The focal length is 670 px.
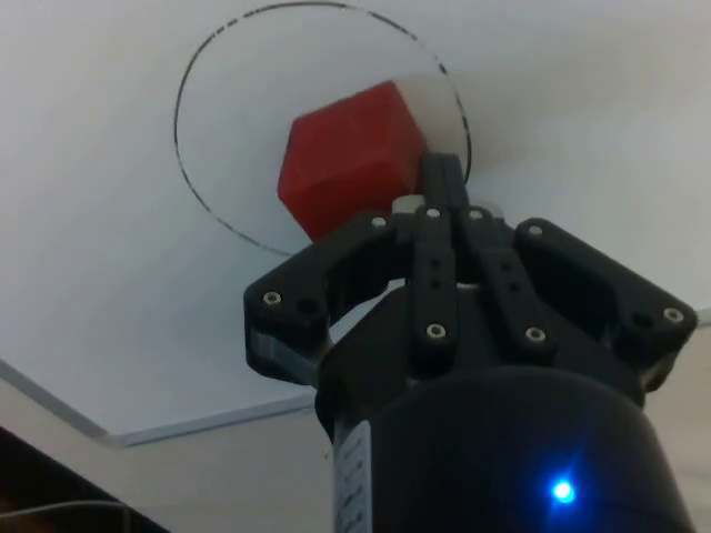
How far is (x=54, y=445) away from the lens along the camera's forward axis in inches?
22.00

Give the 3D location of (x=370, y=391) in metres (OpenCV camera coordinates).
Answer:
(0.002, 0.022, 0.131)

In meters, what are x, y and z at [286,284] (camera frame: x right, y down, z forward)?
(-0.017, 0.002, 0.162)

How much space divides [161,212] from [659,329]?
0.841ft

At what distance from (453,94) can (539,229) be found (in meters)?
0.117

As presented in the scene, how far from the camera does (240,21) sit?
262 millimetres

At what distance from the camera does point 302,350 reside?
157 millimetres

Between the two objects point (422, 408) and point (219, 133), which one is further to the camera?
point (219, 133)

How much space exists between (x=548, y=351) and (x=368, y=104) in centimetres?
16.3

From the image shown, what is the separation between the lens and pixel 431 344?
13.2 cm

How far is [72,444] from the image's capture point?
1.816 ft

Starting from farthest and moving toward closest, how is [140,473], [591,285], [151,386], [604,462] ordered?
[140,473]
[151,386]
[591,285]
[604,462]

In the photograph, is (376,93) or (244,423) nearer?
(376,93)

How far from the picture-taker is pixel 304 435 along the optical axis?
1.722 ft

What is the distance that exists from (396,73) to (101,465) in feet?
1.496

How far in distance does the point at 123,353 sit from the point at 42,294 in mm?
67

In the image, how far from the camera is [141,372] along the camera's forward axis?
0.459 metres

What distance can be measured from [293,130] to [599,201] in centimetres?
15.1

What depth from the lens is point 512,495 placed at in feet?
0.326

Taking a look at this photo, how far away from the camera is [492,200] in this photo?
1.075 feet

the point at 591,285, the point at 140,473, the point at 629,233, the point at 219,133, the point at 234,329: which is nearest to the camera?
the point at 591,285

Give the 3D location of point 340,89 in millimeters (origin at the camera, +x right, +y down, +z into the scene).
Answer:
(-7, -79, 283)

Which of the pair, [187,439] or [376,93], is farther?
[187,439]
